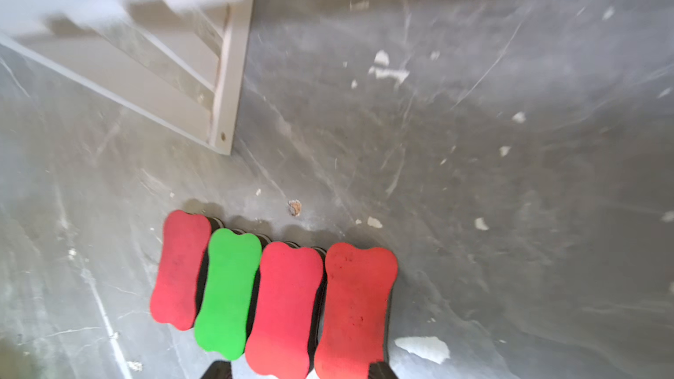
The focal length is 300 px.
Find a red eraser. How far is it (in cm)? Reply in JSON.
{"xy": [359, 271], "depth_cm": 15.0}
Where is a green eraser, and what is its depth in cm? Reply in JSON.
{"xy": [233, 249], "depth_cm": 17.8}
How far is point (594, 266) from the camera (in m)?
0.135
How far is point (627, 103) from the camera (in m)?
0.137
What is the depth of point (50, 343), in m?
0.247
